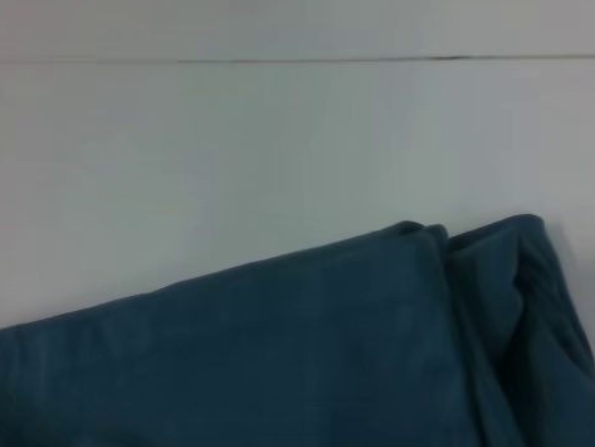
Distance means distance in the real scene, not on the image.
How much is the distance from the spot at pixel (328, 158) to the spot at pixel (23, 385)? No need to be exact. Answer: 0.17 m.
I want the one farther from the camera, the spot at pixel (63, 252) or the spot at pixel (501, 301). Answer: The spot at pixel (63, 252).
what is distance of the spot at pixel (53, 252) to the camera
No need to be exact. Answer: 0.37 m.
How far away does the spot at pixel (250, 316) sit from the point where this was shot? No need to be exact. Answer: 0.31 m.
Please give distance of the spot at pixel (479, 14) from the spot at pixel (250, 316). No need to be exact. Answer: 0.18 m.
Estimate the distance from the camera to the spot at pixel (328, 158). No need to be exact. Answer: 0.34 m.
The spot at pixel (479, 14) is how far from the camera? No need to be exact. Answer: 0.36 m.
Range to the spot at pixel (23, 385)? No need to be exact. Answer: 0.32 m.
